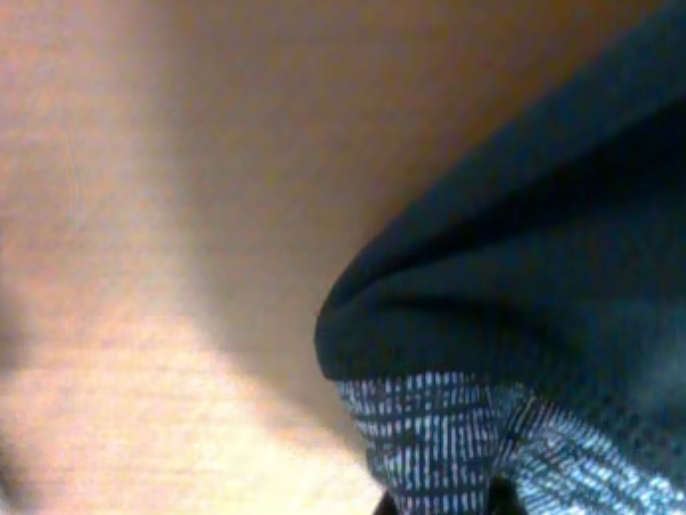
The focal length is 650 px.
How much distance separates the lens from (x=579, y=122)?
0.074 metres

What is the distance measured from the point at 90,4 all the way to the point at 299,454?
66 millimetres

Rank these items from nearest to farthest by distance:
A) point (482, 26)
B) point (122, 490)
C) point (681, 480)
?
point (482, 26)
point (681, 480)
point (122, 490)

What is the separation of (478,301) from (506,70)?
1.26 inches

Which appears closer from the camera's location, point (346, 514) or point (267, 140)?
point (267, 140)

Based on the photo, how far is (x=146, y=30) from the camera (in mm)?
78

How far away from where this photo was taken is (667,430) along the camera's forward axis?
9.0cm

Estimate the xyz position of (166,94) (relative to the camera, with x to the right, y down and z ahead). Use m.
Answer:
(-0.020, -0.019, 0.081)

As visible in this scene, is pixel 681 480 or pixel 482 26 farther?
pixel 681 480

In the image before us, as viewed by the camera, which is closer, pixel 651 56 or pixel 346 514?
pixel 651 56

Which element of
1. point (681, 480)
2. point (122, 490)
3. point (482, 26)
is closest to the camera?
point (482, 26)

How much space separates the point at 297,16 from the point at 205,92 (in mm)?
14

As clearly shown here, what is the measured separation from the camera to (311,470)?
0.102m

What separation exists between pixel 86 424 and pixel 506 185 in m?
0.075

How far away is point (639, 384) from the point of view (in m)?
0.088

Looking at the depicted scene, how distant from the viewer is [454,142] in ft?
0.245

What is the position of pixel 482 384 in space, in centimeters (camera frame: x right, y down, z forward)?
(2.0, 1.8, 8.9)

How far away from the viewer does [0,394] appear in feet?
0.357

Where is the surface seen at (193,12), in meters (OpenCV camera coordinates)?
(-0.016, -0.027, 0.076)

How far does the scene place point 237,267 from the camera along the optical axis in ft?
0.291

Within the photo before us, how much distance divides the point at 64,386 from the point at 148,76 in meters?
0.052

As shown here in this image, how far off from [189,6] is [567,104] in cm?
4.4

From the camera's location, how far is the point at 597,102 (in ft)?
0.242
